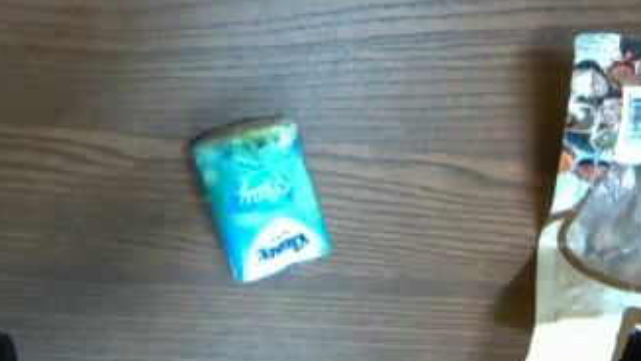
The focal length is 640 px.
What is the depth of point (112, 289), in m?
0.33
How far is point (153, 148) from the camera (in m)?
0.33
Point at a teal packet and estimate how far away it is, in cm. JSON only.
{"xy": [251, 163], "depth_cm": 31.0}
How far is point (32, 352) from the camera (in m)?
0.33
